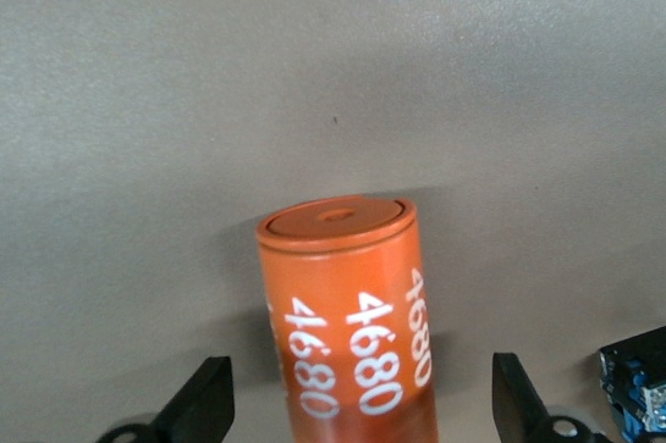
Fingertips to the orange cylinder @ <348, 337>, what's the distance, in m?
0.050

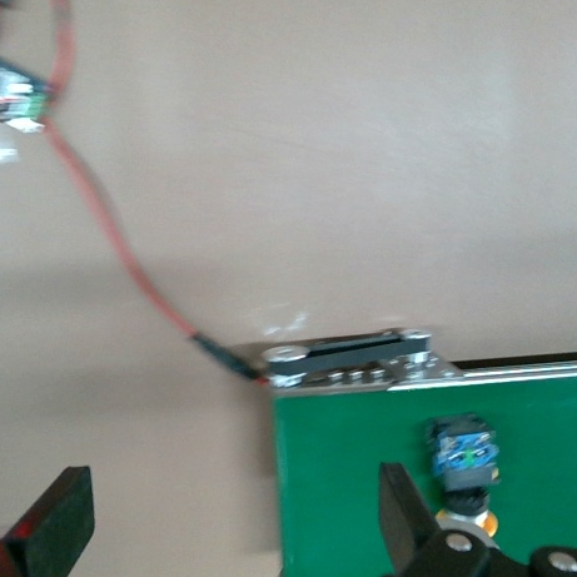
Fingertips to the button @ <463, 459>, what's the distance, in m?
0.221

